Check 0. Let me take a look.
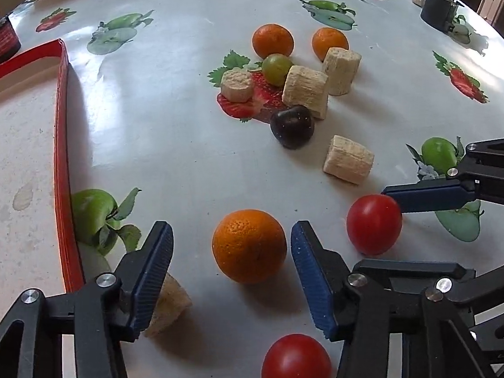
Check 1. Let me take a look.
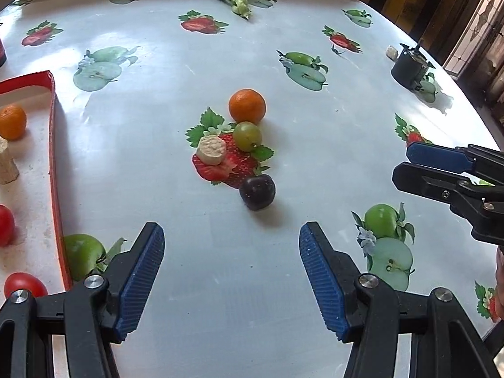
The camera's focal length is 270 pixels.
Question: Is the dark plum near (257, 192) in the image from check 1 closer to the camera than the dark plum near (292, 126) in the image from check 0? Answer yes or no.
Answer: No.

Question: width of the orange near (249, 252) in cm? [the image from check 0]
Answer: 3 centimeters.

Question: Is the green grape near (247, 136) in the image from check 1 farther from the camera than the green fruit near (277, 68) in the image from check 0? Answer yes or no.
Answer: Yes.

